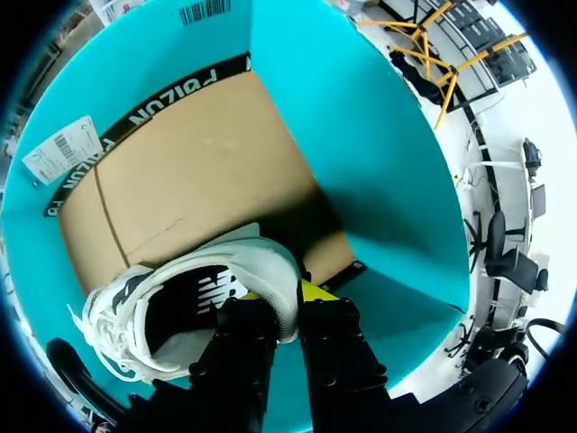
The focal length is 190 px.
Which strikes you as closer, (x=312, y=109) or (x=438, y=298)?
(x=438, y=298)

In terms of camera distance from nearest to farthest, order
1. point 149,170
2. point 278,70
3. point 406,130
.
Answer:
point 406,130, point 278,70, point 149,170

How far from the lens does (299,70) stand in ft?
0.369

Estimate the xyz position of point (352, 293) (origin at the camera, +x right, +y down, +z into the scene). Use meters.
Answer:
(0.059, 0.077, 0.163)

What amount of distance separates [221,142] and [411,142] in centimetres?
17.9

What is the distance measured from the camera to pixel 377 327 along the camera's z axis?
0.107 m

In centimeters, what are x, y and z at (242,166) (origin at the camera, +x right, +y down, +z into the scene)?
(-5.0, -4.8, 19.1)

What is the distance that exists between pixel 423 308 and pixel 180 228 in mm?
230

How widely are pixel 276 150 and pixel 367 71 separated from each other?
0.138 meters

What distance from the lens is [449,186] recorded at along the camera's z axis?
0.062m

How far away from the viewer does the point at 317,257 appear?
0.203 metres

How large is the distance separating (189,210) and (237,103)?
0.132m

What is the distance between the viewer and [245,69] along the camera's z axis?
186 millimetres

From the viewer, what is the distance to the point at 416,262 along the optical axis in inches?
4.11

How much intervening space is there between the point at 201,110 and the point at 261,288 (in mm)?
201

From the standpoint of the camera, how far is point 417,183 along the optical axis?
8.0cm

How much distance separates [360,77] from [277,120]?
136mm

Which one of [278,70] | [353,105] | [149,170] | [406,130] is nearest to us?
[406,130]

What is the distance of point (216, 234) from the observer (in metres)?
0.188

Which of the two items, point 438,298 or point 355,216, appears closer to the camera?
point 438,298

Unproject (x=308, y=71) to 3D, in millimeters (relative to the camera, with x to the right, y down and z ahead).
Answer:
(13, -97, 105)

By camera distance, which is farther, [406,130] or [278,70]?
[278,70]

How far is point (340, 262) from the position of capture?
0.679ft
